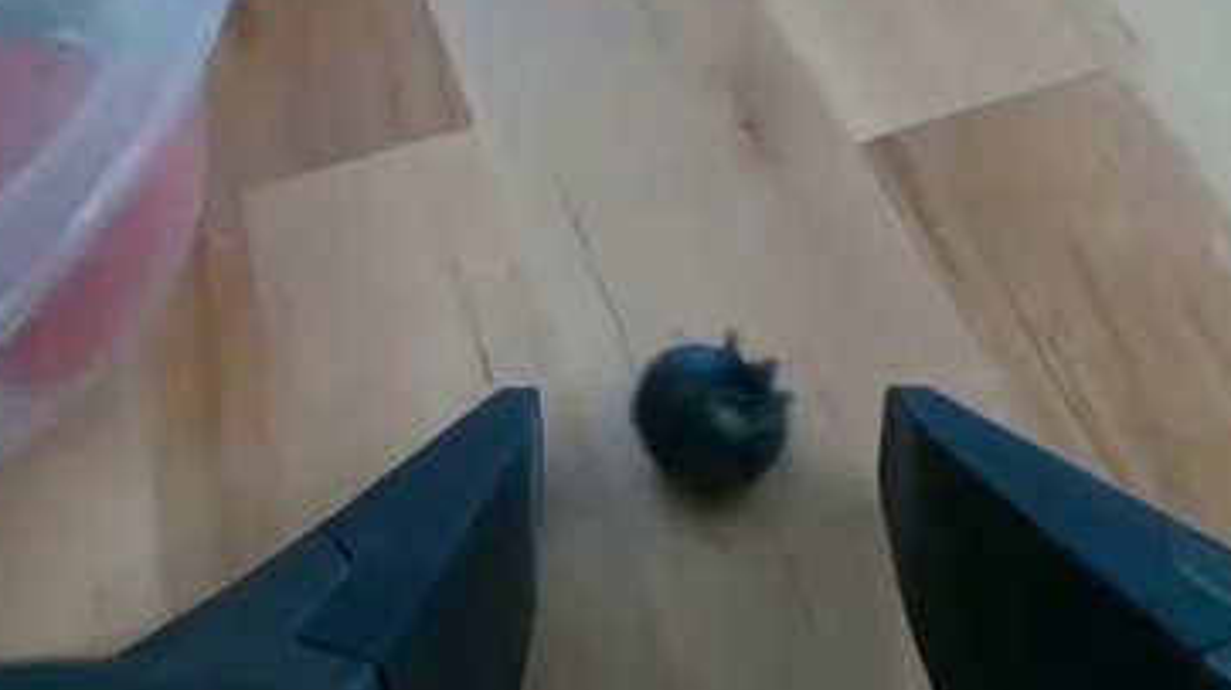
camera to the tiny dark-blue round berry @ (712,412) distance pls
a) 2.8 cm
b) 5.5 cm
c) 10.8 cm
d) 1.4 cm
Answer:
c
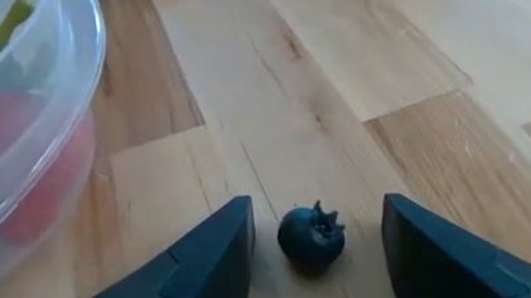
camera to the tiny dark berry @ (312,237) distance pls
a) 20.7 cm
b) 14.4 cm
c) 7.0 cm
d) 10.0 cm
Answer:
d
